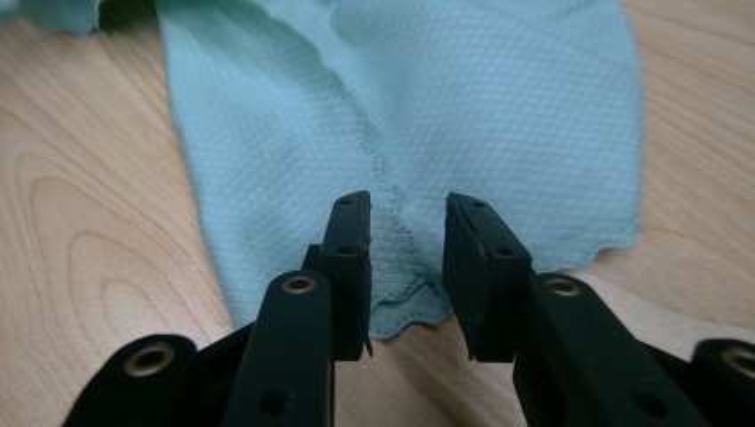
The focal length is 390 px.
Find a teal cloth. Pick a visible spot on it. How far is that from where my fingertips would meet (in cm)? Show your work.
Where the fingertips would meet: pixel (407, 243), depth: about 11.2 cm
Teal cloth: pixel (415, 100), depth: about 12.1 cm
Ahead = object depth - fingertip depth = 12.1 - 11.2 = 0.9 cm
Right of the fingertips: about 0.4 cm
Down from the fingertips: about -4.4 cm
Total distance = sqrt(ahead^2 + right^2 + down^2) = sqrt(0.9^2 + 0.4^2 + (-4.4)^2) = 4.5 cm
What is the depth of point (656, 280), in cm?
10.8
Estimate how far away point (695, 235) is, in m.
0.113
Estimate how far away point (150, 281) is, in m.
0.116
